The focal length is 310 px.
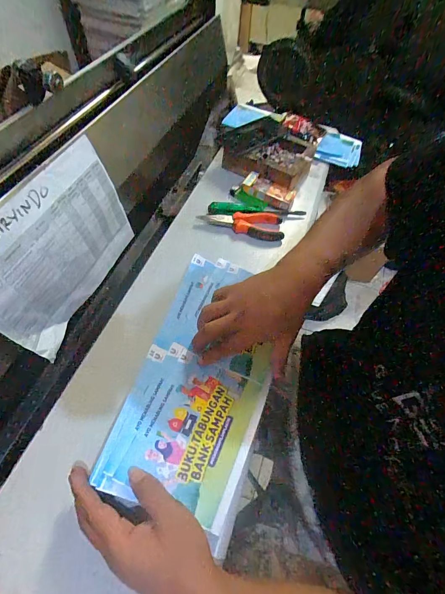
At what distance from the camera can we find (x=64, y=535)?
0.32 m

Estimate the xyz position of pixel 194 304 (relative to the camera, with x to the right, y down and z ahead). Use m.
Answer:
(-0.039, 0.011, 0.424)

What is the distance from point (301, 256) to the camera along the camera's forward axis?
381 mm

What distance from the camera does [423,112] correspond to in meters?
0.93

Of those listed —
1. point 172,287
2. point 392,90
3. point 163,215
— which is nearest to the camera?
point 172,287

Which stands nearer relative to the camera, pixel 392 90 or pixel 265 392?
pixel 265 392

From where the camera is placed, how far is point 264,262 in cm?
55.0

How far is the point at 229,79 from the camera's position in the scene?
4.179 feet

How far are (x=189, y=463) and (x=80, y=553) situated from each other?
5.58 inches

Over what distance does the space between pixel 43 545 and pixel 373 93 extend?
3.951ft

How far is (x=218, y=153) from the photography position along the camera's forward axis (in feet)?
2.15

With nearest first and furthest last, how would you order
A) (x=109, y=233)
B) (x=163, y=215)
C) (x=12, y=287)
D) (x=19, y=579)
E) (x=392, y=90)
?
(x=19, y=579) → (x=12, y=287) → (x=109, y=233) → (x=163, y=215) → (x=392, y=90)

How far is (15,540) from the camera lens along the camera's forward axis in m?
0.31

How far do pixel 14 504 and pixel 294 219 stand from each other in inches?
22.53

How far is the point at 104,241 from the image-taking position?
545mm

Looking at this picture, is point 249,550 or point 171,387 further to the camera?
point 249,550

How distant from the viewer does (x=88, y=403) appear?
37.7cm

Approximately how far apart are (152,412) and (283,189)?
0.47 m

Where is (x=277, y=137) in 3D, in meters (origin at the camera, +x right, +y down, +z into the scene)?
(0.119, -0.345, 0.671)

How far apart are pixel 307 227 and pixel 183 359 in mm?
360

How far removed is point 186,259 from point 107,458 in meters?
0.32

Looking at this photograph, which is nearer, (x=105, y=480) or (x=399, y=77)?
(x=105, y=480)

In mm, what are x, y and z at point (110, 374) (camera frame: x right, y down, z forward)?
(-142, 99, 394)
